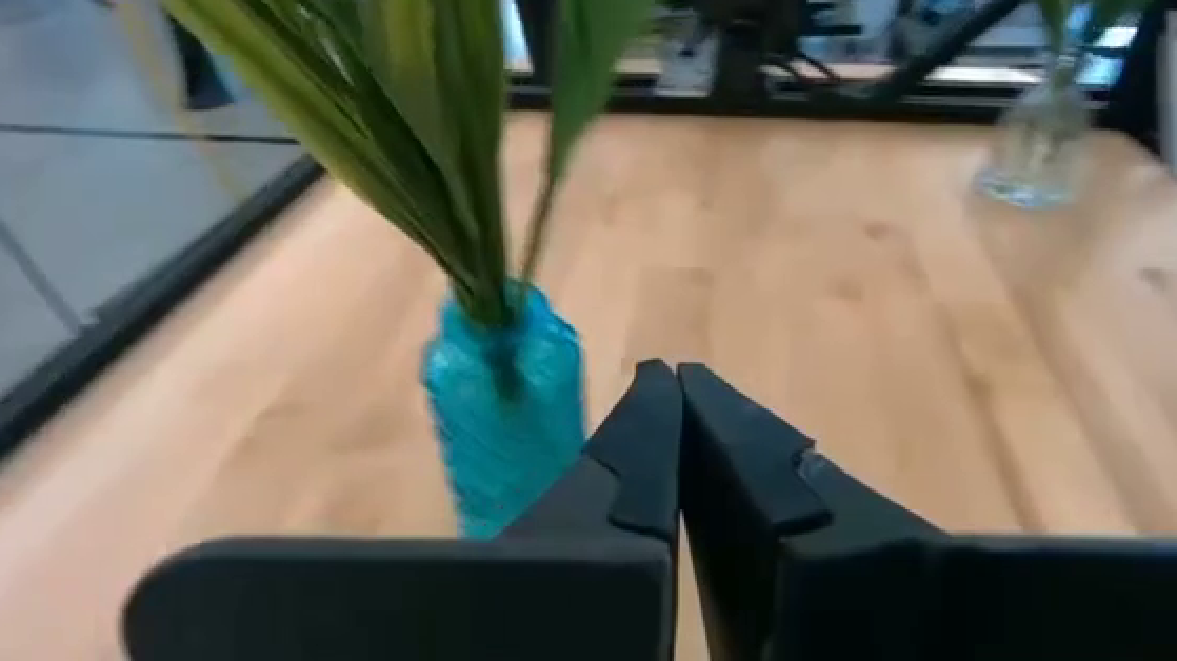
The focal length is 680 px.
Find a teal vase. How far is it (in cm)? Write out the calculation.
Pixel: (497, 409)
Opposite edges: (434, 426), (581, 390)
Apparent span = √((581 − 434)² + (426 − 390)²) = 151 px
Physical span ≈ 5.1 cm
Distance from the camera = focal length × physical span ÷ apparent span = 680 × 5.1 ÷ 151 = 23.0 cm
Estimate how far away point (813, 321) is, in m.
0.426
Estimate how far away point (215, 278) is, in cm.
48.7
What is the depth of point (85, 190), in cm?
256.2
